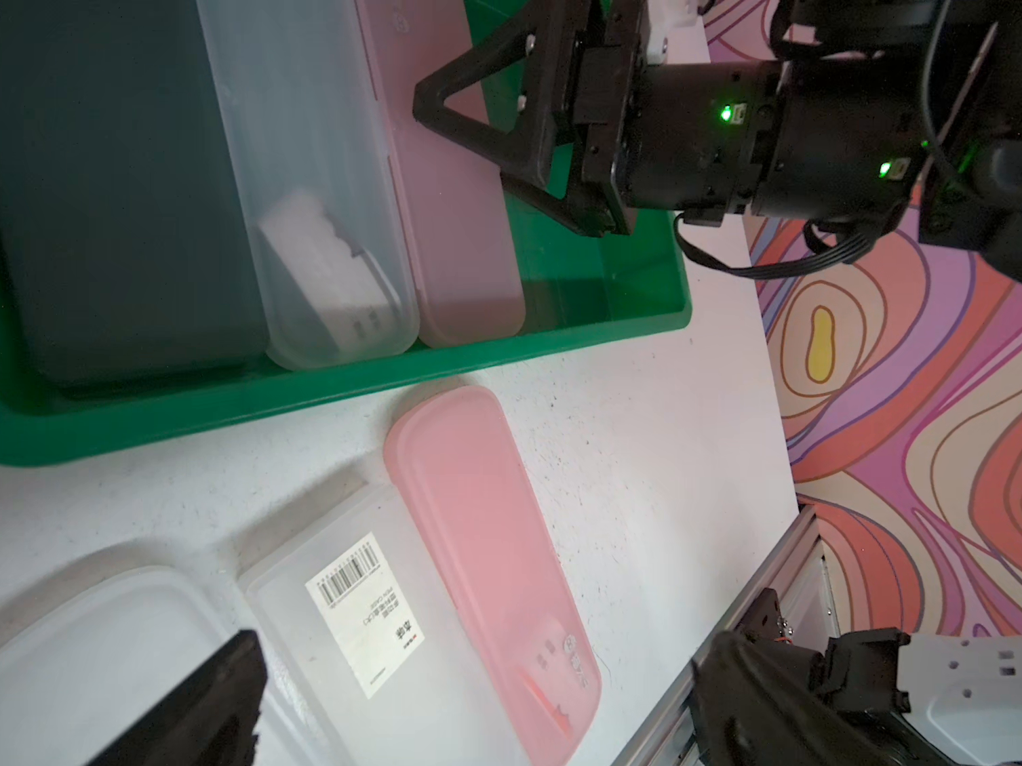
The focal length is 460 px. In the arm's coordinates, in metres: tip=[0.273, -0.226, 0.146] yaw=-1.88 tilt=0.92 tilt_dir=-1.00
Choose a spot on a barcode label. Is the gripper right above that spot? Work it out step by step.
Barcode label: pixel (355, 569)
Spot straight below the gripper: (302, 580)
Offset right in the image ≈ 0.021 m
Offset up in the image ≈ 0.003 m
Image right, in the arm's axes = (cos(yaw), sin(yaw)) = (cos(-1.88), sin(-1.88)) = (-0.304, -0.953)
Image up, in the arm's axes = (-sin(yaw), cos(yaw)) = (0.953, -0.304)
Move = offset right × image right + offset up × image up = 0.021 × (-0.304, -0.953) + 0.003 × (0.953, -0.304) = (-0.004, -0.021) m
Goal = tip + move = (0.273, -0.226) + (-0.004, -0.021) = (0.269, -0.247) m
Length of the move = √((-0.004)² + (-0.021)²) = 0.021 m
Lined up (within 0.02 m)? 0.021 ≥ 0.02, so no
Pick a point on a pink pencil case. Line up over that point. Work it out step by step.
Pink pencil case: pixel (454, 464)
Spot straight below the gripper: (302, 580)
Offset right in the image ≈ 0.079 m
Offset up in the image ≈ 0.045 m
Image right, in the arm's axes = (cos(yaw), sin(yaw)) = (cos(-1.88), sin(-1.88)) = (-0.304, -0.953)
Image up, in the arm's axes = (-sin(yaw), cos(yaw)) = (0.953, -0.304)
Move = offset right × image right + offset up × image up = 0.079 × (-0.304, -0.953) + 0.045 × (0.953, -0.304) = (0.019, -0.089) m
Goal = tip + move = (0.273, -0.226) + (0.019, -0.089) = (0.292, -0.315) m
Length of the move = √(0.019² + (-0.089)²) = 0.091 m
Lined up already (within 0.02 m)? 0.091 ≥ 0.02, so no
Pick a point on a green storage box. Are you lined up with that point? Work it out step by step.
Green storage box: pixel (603, 289)
Spot straight below the gripper: (302, 580)
Offset right in the image ≈ 0.231 m
Offset up in the image ≈ 0.180 m
Image right, in the arm's axes = (cos(yaw), sin(yaw)) = (cos(-1.88), sin(-1.88)) = (-0.304, -0.953)
Image up, in the arm's axes = (-sin(yaw), cos(yaw)) = (0.953, -0.304)
Move = offset right × image right + offset up × image up = 0.231 × (-0.304, -0.953) + 0.180 × (0.953, -0.304) = (0.101, -0.275) m
Goal = tip + move = (0.273, -0.226) + (0.101, -0.275) = (0.374, -0.501) m
Length of the move = √(0.101² + (-0.275)²) = 0.293 m
Lined up (within 0.02 m)? 0.293 ≥ 0.02, so no
